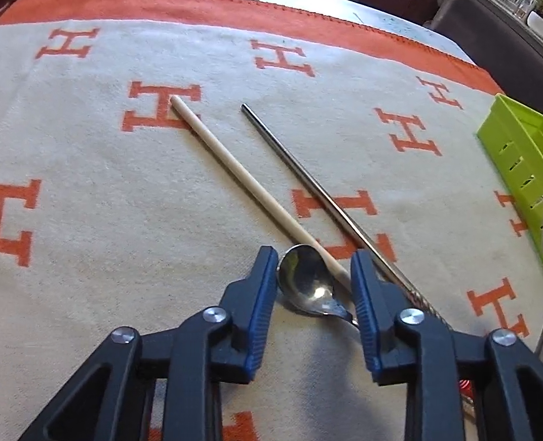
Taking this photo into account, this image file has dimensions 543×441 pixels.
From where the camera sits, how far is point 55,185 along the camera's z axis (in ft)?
0.403

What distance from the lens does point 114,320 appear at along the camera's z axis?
105mm

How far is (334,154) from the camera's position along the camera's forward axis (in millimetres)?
178

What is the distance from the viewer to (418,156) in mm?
199

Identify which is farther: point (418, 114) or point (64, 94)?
point (418, 114)

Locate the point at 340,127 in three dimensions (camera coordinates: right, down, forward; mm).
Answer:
(44, -60, 192)

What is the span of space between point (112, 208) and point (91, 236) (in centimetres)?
1.6

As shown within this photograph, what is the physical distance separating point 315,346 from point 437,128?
20.7 cm

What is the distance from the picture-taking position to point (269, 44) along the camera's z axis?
0.739 ft

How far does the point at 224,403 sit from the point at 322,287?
6.2 centimetres

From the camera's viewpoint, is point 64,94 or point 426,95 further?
point 426,95

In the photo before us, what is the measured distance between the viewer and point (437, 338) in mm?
68

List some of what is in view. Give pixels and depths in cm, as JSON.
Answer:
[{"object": "steel spoon", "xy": [311, 285], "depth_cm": 12.7}, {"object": "lime plastic tray", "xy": [520, 143], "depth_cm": 19.4}, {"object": "cream towel", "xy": [86, 137], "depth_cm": 14.0}]

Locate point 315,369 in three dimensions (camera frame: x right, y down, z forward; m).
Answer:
(0.016, 0.061, 0.115)

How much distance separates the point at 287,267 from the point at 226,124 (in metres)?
0.089

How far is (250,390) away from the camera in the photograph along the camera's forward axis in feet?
0.346

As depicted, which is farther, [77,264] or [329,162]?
[329,162]

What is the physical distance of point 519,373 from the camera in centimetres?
5.2
